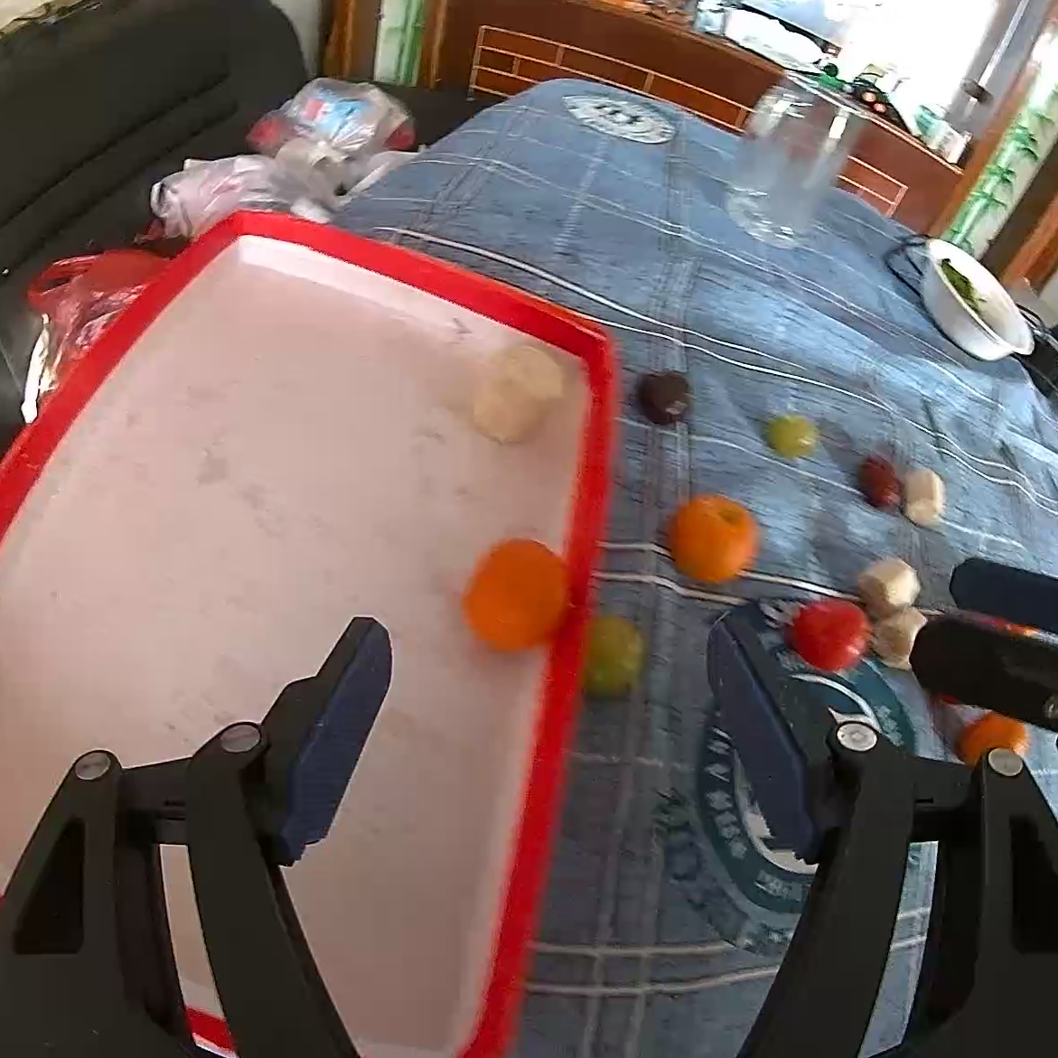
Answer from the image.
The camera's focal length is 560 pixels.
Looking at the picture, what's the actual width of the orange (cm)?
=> 3.2 cm
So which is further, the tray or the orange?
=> the tray
